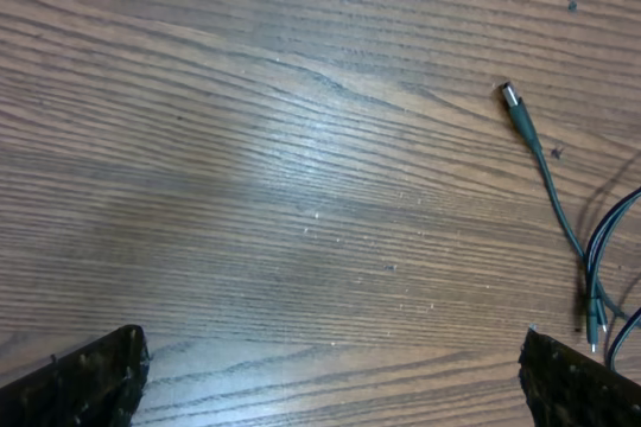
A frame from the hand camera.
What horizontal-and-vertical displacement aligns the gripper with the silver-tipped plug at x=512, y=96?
4.3 in right and 1.3 in up

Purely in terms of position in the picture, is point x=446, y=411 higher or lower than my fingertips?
lower

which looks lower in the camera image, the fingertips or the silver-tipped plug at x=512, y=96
the fingertips

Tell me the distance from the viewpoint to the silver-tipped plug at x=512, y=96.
9.5 in

